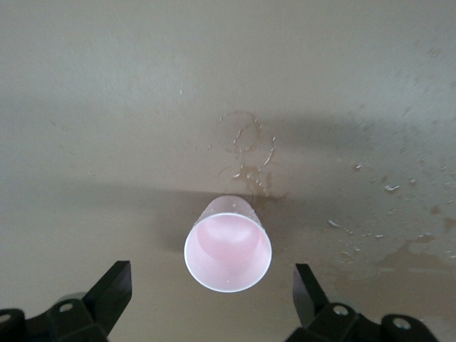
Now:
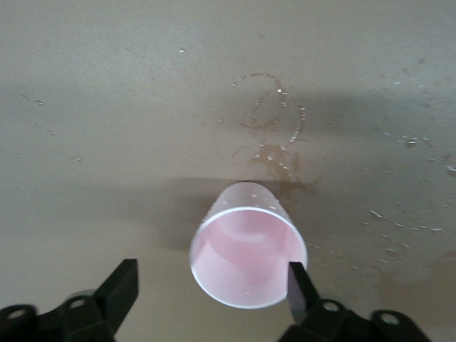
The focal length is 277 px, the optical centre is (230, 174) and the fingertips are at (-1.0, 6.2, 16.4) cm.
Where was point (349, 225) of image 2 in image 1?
[311, 232]
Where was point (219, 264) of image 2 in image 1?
[205, 260]
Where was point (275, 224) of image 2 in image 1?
[251, 229]
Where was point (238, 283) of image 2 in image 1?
[220, 274]
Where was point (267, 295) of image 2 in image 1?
[243, 283]
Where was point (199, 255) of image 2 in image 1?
[191, 252]
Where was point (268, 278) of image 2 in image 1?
[243, 271]
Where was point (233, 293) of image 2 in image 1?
[216, 281]
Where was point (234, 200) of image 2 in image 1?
[218, 209]
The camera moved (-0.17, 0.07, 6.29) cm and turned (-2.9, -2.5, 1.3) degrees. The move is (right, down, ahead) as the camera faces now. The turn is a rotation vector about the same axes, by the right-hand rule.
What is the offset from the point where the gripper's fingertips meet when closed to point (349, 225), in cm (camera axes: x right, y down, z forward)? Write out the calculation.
In image 1: (311, 232)
Lens distortion: small
Without the rotation = (311, 232) rotated by (2.9, 2.5, -1.3) degrees = (325, 216)
Parallax in x = 325 - 349 = -24 px
Pixels from centre = 325 - 230 = 95 px
Depth = (focal length * move right - pixels from centre * move ahead) / parallax = (277 * (-0.17) - 95 * 6.29) / (-24) = (-47.09 - 597.55) / (-24) = -644.64 / (-24) = 26.9 cm
Right of the camera ~ 11.7 cm
Down from the camera ~ 5.0 cm
Offset = (right, down, depth) - fingertips = (11.7, 5.0, 26.9) - (-1.0, 6.2, 16.4) = (12.7, -1.2, 10.5) cm
Would the fingertips close on that exact spot? no
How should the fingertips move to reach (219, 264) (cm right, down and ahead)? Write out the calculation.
In image 1: (205, 260)
Lens distortion: small
Without the rotation = (205, 260) rotated by (2.9, 2.5, -1.3) degrees = (219, 245)
Parallax in y = 245 - 264 = -19 px
Pixels from centre = 245 - 174 = 71 px
Depth = (focal length * move down - pixels from centre * move ahead) / parallax = (277 * 0.07 - 71 * 6.29) / (-19) = (19.39 - 446.59) / (-19) = -427.2 / (-19) = 22.5 cm
Right of the camera = (x - centre x) * depth / focal length = (219 - 230) * 22.5 / 277 = -0.9 cm
Down from the camera = (y - centre y) * depth / focal length = (264 - 174) * 22.5 / 277 = 7.3 cm
Offset = (right, down, depth) - fingertips = (-0.9, 7.3, 22.5) - (-1.0, 6.2, 16.4) = (0.1, 1.1, 6.1) cm
Would the fingertips close on that exact spot? no
